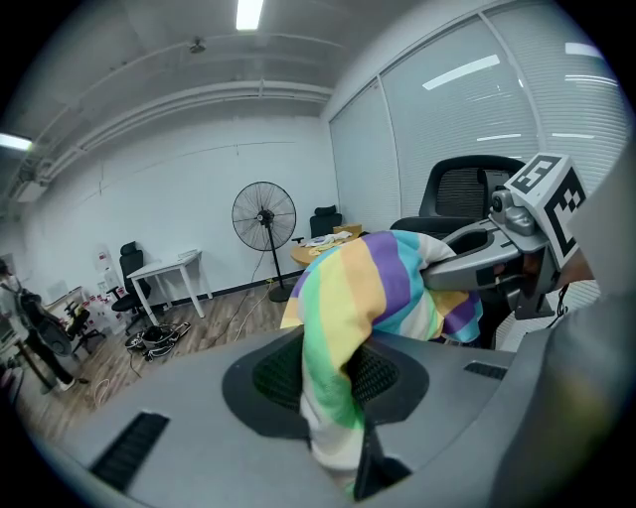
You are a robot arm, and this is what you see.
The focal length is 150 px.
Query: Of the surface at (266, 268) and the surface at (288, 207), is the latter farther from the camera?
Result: No.
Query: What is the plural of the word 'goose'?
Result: Geese
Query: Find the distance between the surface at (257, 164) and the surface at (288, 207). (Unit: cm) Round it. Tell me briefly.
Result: My estimate is 91 cm.
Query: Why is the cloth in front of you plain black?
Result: It isn't plain black; it has stripes in several colours, including purple, yellow and green.
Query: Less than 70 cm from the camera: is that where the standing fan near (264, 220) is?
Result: No.
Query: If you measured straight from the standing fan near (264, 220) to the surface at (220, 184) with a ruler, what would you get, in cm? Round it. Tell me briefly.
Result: That's roughly 95 cm.
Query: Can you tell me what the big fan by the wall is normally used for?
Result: It is normally used to blow air around a room to keep people cool.
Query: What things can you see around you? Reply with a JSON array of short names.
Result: ["striped cloth", "gripper with a black-and-white marker", "office chairs", "standing fan", "white table", "person", "cables", "ceiling lights", "windows with blinds", "wooden floor"]
